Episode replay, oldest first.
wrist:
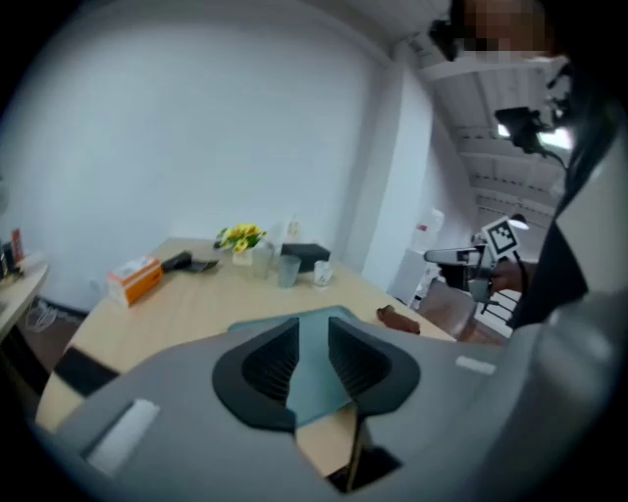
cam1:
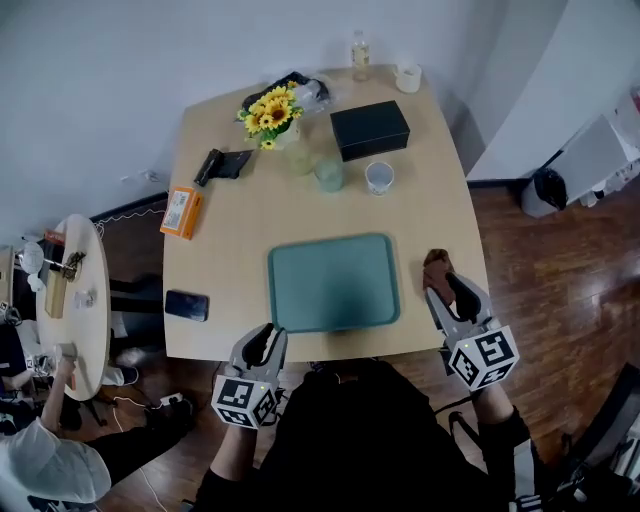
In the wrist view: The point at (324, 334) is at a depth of 34 cm.
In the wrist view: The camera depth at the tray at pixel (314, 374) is 23 cm.
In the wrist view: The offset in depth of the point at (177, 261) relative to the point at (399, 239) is -85 cm.
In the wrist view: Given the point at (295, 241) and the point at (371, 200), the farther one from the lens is the point at (371, 200).
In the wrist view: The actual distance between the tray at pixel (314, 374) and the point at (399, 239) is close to 136 cm.
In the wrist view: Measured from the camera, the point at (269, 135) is 77 cm away.
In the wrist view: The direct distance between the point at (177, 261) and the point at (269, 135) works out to 85 cm.
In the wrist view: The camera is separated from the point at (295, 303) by 44 cm.
